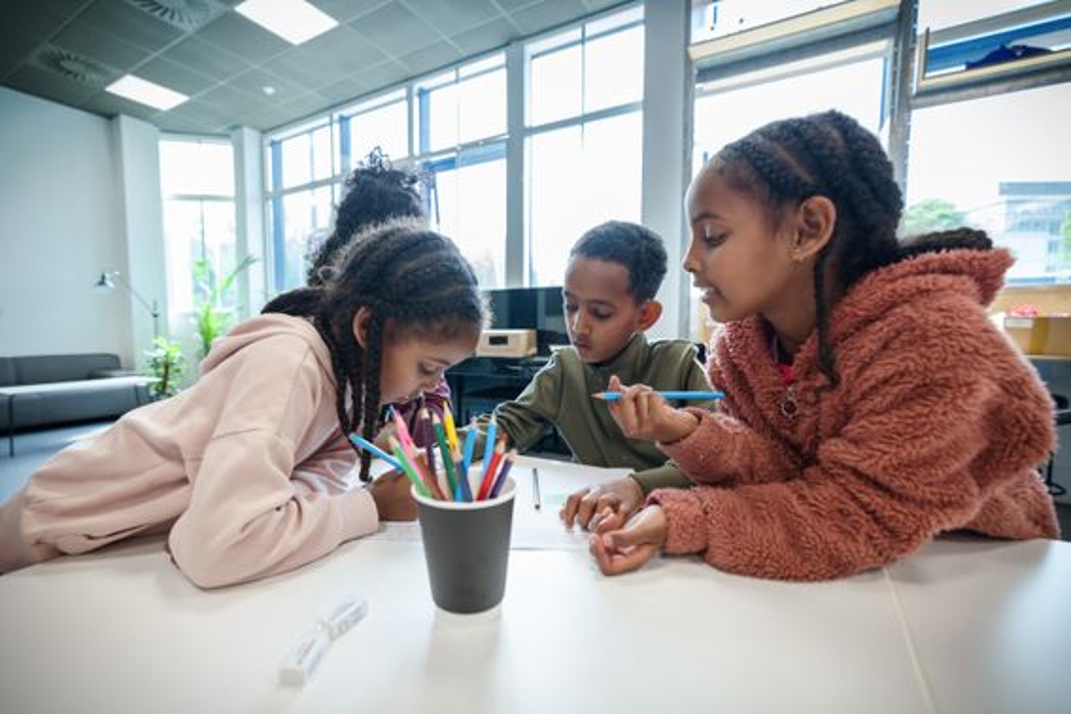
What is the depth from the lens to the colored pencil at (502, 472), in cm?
42.2
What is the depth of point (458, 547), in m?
0.391
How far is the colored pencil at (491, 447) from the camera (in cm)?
42.4
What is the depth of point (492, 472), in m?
0.427
